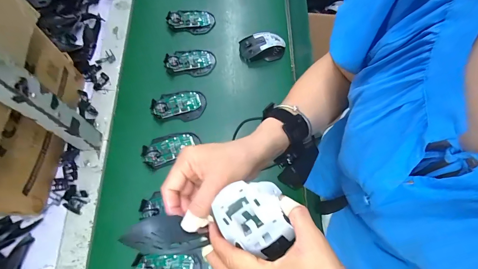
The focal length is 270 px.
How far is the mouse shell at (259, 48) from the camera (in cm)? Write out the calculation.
Opposite edges: (239, 50), (286, 44)
Actual span: about 11.5 cm
Span in the image = sqrt((286 - 239)^2 + (50 - 44)^2) = 47 px
Distance from the camera = focal length * actual span / span in the image = 270 * 11.5 / 47 = 66.1 cm
